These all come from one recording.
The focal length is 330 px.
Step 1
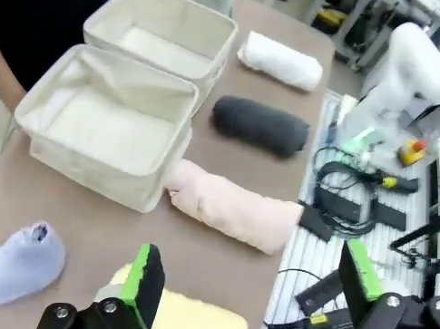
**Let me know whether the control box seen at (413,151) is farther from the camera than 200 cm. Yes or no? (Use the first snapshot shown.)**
No

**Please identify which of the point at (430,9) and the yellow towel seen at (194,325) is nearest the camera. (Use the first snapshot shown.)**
Going with the yellow towel seen at (194,325).

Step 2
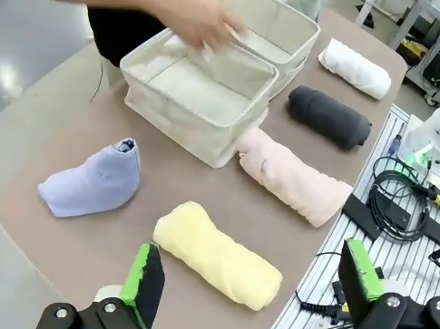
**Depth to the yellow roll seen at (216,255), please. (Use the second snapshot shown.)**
53 cm.

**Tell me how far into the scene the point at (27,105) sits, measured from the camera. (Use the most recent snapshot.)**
I'd estimate 169 cm.

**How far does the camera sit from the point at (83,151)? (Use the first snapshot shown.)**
Roughly 47 cm.

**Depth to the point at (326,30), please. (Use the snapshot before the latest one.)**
I'd say 239 cm.

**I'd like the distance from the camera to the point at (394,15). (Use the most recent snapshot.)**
I'd say 286 cm.

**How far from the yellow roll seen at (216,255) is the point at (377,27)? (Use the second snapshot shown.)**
About 299 cm.

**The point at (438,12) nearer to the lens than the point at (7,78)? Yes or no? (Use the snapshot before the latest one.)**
No

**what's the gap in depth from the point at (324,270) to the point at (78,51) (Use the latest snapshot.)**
I'd say 119 cm.

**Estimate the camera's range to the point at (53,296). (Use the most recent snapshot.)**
126 cm, roughly.

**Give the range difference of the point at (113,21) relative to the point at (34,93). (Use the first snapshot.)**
16 cm behind.

